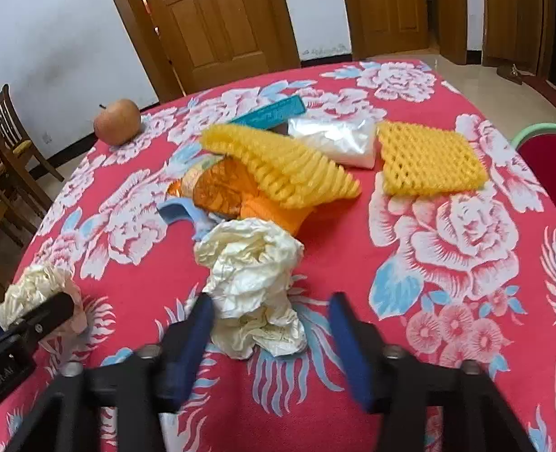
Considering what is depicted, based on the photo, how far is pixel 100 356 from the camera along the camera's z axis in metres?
0.144

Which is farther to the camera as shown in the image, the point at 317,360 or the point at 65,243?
the point at 65,243

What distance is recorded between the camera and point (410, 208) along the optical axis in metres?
0.171

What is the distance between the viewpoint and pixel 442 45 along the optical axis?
5.247 feet

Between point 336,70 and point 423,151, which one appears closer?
point 423,151

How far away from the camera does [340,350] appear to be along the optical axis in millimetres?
99

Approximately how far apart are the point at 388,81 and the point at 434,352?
0.313m

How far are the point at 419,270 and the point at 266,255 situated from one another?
9.2 centimetres

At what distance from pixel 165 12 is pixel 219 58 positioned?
0.549m

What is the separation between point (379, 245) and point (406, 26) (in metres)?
2.388

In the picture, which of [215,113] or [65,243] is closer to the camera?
[65,243]

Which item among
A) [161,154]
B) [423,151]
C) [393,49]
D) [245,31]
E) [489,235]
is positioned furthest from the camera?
[393,49]

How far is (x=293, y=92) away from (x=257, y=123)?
0.126 m

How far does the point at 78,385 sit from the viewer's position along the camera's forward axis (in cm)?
5.3

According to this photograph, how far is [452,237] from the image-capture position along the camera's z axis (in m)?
0.150

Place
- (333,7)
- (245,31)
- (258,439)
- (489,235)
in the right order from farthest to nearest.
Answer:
(245,31) > (333,7) > (489,235) > (258,439)

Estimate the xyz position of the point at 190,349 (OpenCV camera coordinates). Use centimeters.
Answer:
(-2.8, 4.0, 8.0)

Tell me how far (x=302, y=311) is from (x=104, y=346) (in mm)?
135

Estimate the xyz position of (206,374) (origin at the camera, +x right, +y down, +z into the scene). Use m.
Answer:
(-0.037, 0.079, 0.130)

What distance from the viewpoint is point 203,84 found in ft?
6.085

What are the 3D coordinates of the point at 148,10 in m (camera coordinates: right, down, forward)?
(-0.873, -1.496, 1.332)

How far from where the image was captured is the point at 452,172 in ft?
0.546

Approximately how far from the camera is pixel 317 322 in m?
0.138
